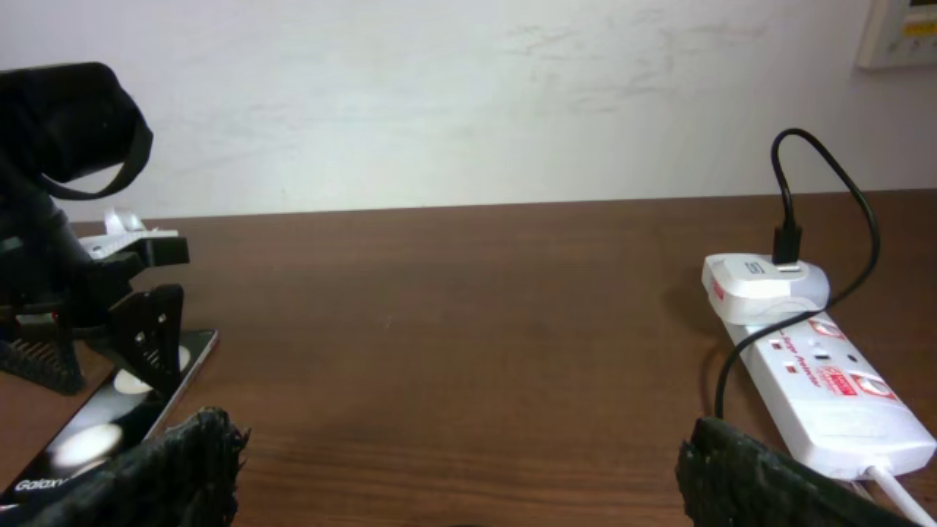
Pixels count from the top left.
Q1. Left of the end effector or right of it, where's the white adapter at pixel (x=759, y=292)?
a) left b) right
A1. b

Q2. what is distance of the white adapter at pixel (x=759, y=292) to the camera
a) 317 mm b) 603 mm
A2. a

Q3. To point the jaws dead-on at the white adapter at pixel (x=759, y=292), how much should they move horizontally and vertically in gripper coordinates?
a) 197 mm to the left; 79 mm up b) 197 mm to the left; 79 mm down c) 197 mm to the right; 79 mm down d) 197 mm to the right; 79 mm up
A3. c

